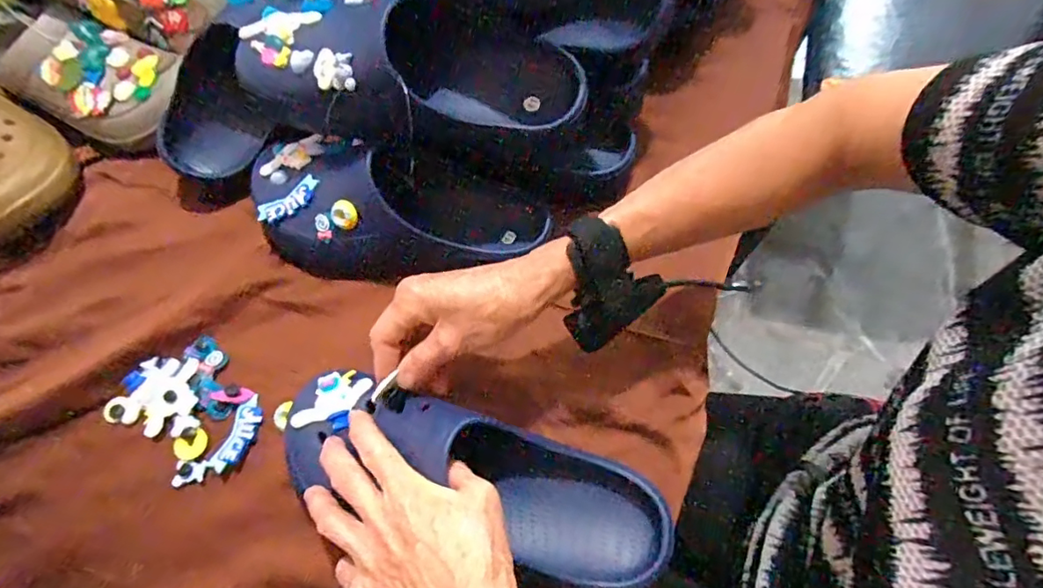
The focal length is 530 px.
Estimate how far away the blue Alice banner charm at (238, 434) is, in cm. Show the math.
Opposite edges: (258, 395), (216, 473)
True size ~ 7.0 cm
Apparent size = sqrt((258 - 216)**2 + (473 - 395)**2) = 89 px
Distance from the camera = focal length * true size / apparent size = 530 * 7.0 / 89 = 41.7 cm
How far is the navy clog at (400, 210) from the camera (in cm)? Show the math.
Opposite edges: (253, 203), (553, 226)
True size ~ 25.9 cm
Apparent size = sqrt((553 - 253)**2 + (226 - 203)**2) = 301 px
Distance from the camera = focal length * true size / apparent size = 530 * 25.9 / 301 = 45.6 cm
